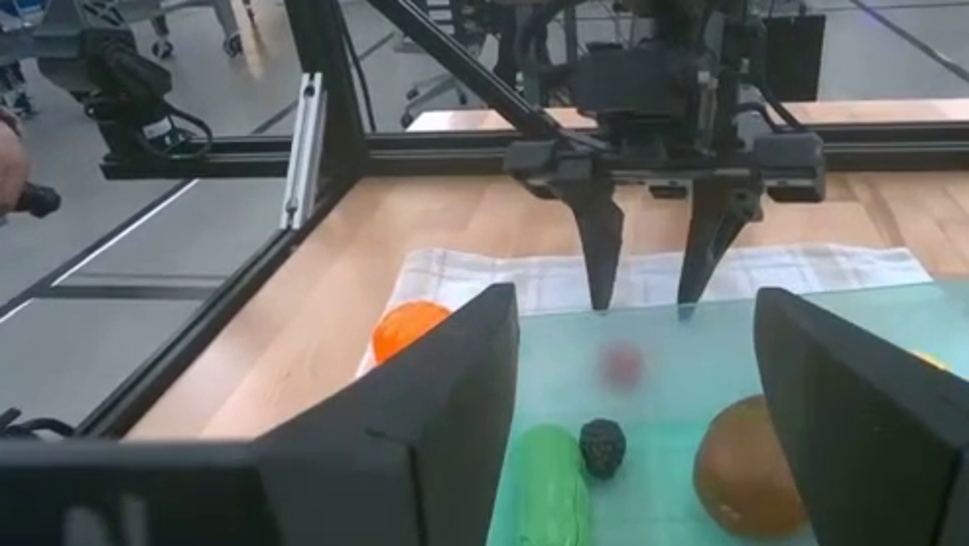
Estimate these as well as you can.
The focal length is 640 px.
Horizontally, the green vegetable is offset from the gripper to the left.
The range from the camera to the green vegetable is 26.0cm.
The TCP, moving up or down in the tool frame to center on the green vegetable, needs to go 14.9cm down.
